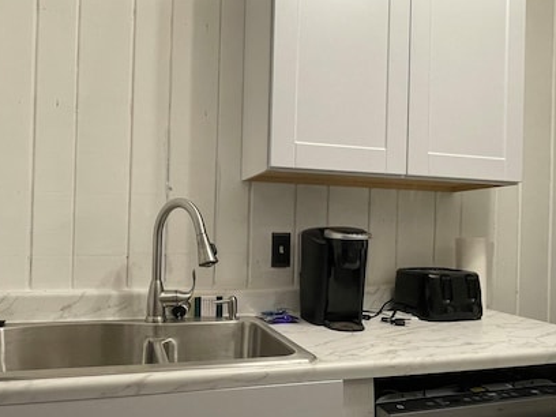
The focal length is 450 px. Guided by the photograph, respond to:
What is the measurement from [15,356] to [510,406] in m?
1.25

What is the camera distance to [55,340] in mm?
1201

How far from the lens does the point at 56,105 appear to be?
134 cm

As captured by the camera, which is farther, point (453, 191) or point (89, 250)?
point (453, 191)

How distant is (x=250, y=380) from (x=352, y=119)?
0.81 meters

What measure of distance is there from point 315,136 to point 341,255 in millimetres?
353

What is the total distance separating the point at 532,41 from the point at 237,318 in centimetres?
165

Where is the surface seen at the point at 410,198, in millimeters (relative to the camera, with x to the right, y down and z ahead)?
(499, -34, 1753)

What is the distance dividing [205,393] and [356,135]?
846 millimetres

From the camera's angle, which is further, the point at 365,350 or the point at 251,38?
the point at 251,38

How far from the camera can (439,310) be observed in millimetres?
1467

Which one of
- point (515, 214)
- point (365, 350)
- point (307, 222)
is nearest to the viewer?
point (365, 350)

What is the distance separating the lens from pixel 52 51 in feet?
4.43

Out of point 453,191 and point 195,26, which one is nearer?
point 195,26

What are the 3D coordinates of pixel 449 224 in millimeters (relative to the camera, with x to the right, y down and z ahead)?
(656, 66, 1790)

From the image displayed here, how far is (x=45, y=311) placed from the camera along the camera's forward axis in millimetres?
1269

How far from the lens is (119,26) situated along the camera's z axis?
4.67 ft

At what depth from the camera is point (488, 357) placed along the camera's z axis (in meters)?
1.06

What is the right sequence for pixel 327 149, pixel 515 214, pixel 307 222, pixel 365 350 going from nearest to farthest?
1. pixel 365 350
2. pixel 327 149
3. pixel 307 222
4. pixel 515 214

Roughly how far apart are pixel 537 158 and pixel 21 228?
1.96m

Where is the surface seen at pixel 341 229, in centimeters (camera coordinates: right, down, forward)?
(19, 7, 137)

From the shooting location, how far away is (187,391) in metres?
0.82

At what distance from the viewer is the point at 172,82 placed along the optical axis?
4.85ft
